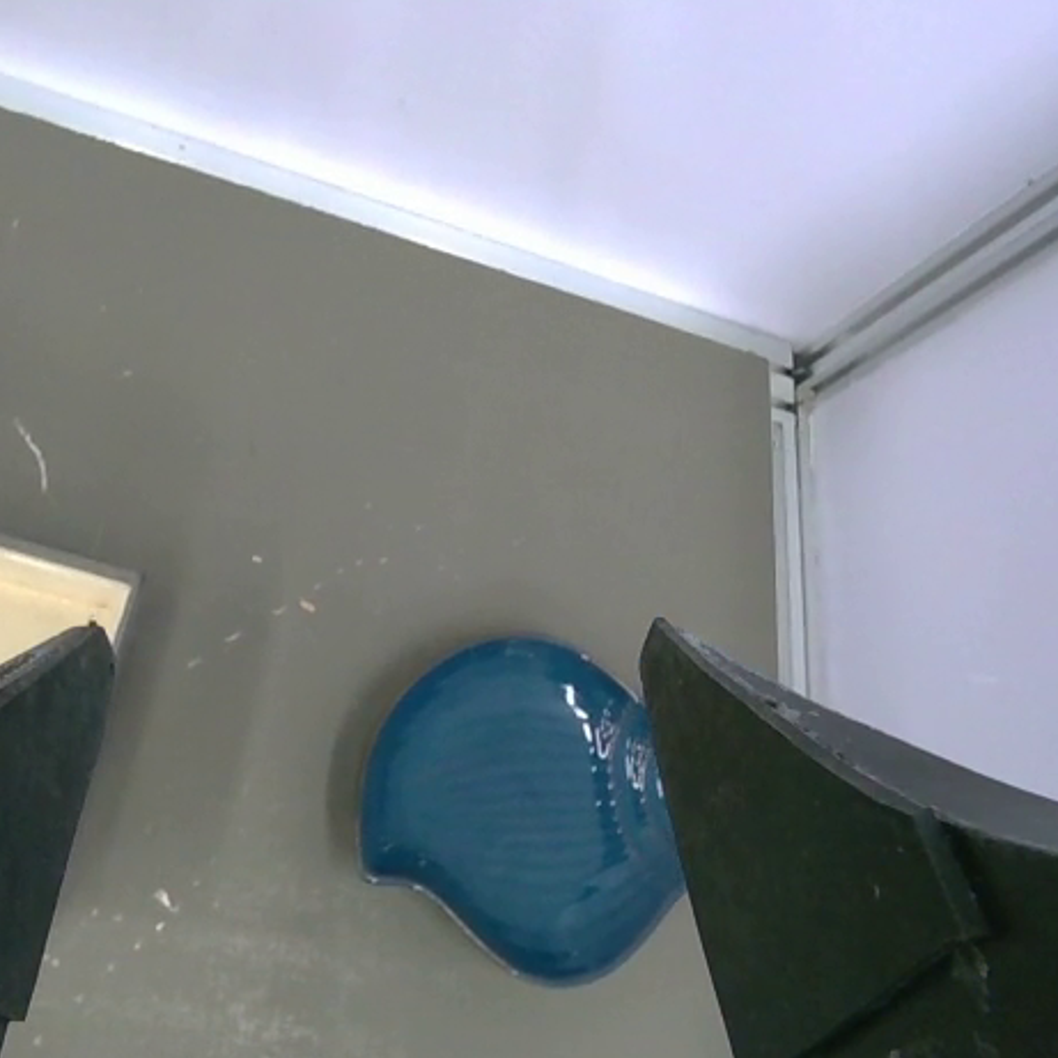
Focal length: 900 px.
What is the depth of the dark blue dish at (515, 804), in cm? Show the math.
Real size ≈ 14.3 cm
Opposite edges: (459, 922), (615, 681)
Size in pixels = √((615 − 459)² + (922 − 681)²) = 287 px
Distance = focal length × real size ÷ size in pixels = 900 × 14.3 ÷ 287 = 44.8 cm
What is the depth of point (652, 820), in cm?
45.3
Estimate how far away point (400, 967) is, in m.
0.414
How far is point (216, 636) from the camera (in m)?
0.441
